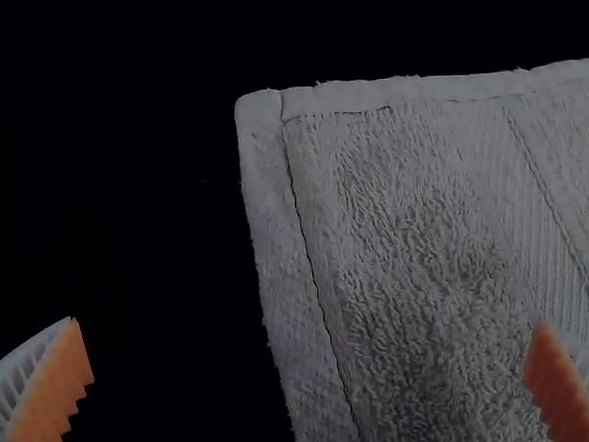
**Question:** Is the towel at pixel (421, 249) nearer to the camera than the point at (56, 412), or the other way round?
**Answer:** The point at (56, 412).

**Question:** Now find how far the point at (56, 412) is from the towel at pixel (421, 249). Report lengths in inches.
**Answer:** 3.8 in.

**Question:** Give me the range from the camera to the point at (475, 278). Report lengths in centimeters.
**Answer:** 14.3 cm.

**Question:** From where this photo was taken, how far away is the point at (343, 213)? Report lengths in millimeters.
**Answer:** 149 mm.

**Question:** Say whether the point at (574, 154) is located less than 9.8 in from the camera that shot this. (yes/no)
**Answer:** Yes.

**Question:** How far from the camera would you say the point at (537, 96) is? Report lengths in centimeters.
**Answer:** 17.1 cm.

